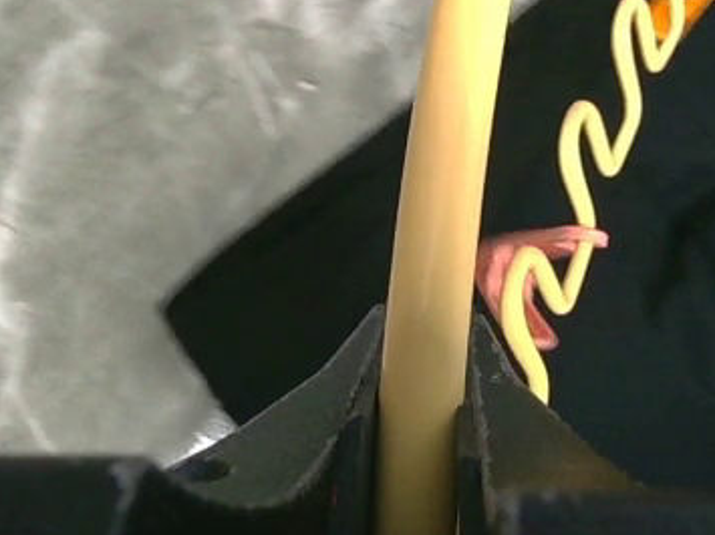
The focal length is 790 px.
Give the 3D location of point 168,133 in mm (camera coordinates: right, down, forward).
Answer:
(-61, -44, 266)

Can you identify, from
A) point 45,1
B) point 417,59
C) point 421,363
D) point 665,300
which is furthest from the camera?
point 665,300

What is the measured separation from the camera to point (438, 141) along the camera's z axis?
0.105 m

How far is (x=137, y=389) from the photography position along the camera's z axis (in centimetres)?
26.4

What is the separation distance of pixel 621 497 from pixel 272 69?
0.259 meters

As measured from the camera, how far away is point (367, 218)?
11.21 inches

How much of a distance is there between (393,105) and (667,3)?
0.130 meters

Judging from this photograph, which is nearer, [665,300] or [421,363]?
[421,363]

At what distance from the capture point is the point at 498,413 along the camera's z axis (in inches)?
3.71

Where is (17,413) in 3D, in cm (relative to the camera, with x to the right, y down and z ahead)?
(-10.2, 4.4, 25.4)

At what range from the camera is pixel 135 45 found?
0.860 feet

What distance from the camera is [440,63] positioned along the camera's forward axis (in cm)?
10.6

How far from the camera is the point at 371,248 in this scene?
0.933 ft

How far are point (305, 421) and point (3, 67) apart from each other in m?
0.202

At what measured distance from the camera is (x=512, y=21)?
0.307 m

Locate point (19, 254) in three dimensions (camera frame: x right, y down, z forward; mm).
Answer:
(-101, -4, 253)

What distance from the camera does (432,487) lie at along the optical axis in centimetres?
10.0

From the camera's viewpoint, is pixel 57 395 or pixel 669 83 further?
pixel 669 83

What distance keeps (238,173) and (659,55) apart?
0.601 ft

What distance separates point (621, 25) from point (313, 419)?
269 mm

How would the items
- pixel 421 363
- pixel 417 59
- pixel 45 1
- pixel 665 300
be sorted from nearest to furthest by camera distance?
pixel 421 363
pixel 45 1
pixel 417 59
pixel 665 300

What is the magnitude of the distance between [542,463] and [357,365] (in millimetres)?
40

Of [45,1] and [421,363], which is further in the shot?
[45,1]
